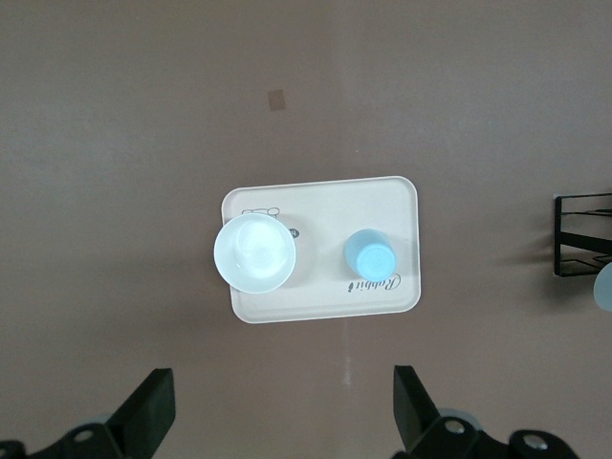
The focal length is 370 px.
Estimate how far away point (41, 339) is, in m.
0.613
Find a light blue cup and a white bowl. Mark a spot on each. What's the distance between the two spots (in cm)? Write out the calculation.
Light blue cup: pixel (368, 252), depth ≈ 50.5 cm
White bowl: pixel (253, 244), depth ≈ 57.6 cm
Difference in the image plane ≈ 16.7 cm
Depth difference = 57.6 - 50.5 = 7.1 cm
Straight-line distance = √(difference in the image plane² + depth difference²) = √(16.7² + 7.1²) = 18.1 cm
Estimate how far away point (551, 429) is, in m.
0.639
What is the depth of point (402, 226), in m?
0.589
